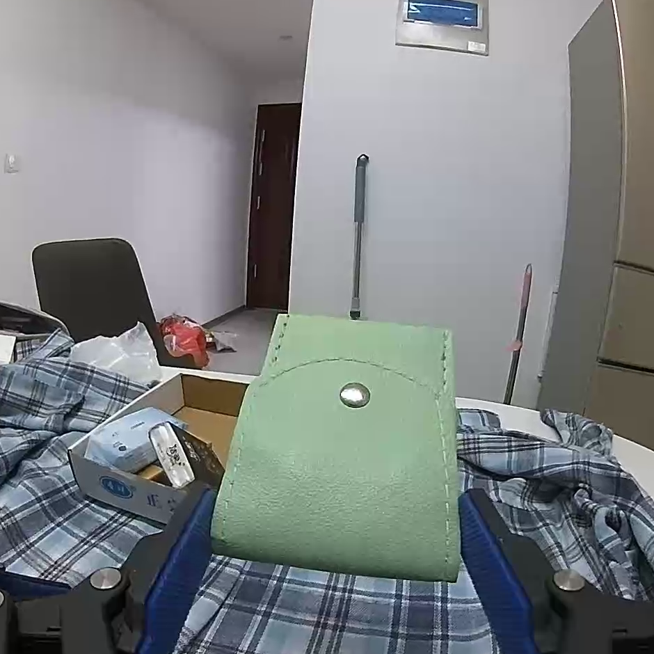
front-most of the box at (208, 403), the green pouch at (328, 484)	The green pouch.
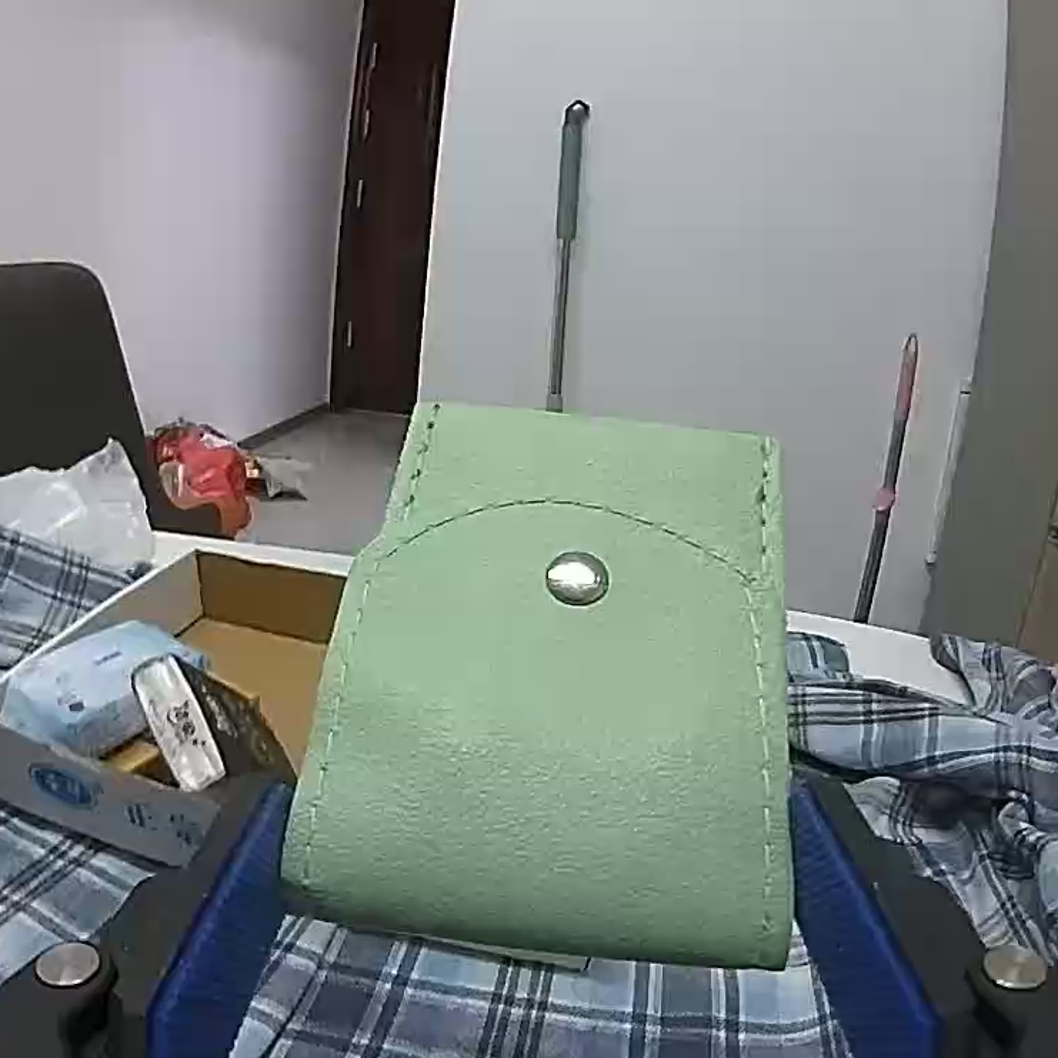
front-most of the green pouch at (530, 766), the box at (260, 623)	The green pouch.
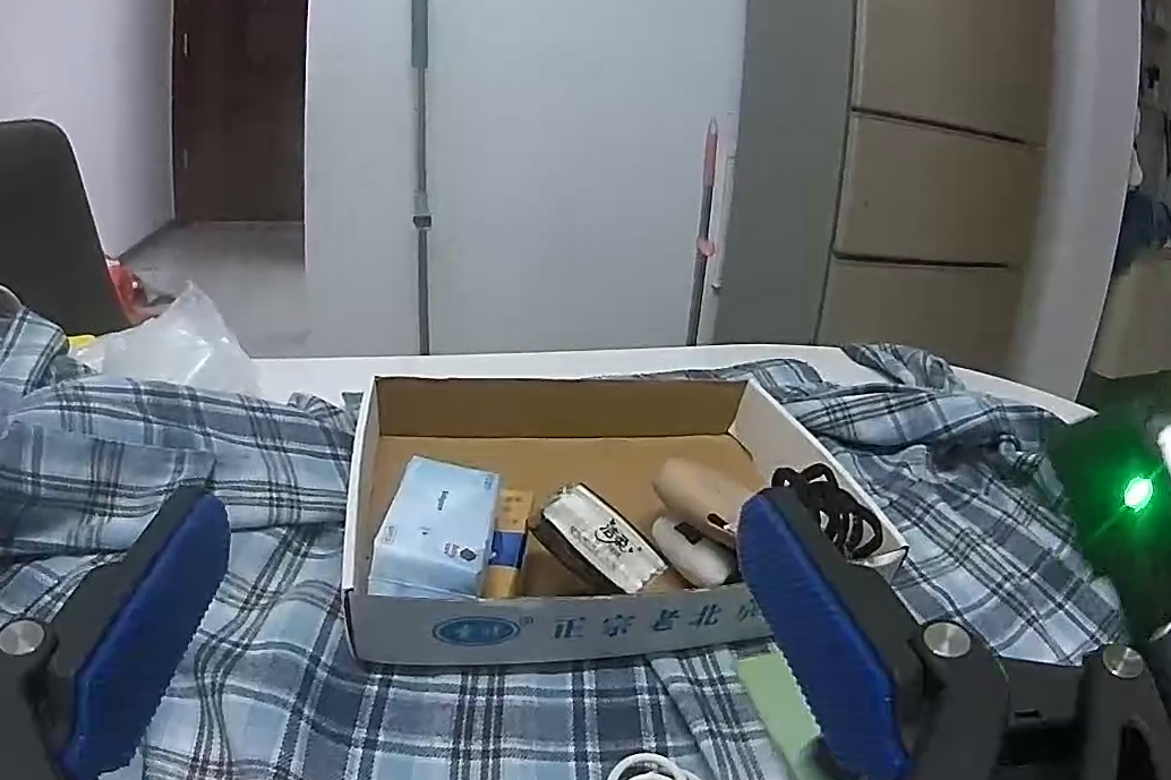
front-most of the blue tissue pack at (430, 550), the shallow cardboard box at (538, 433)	The blue tissue pack.
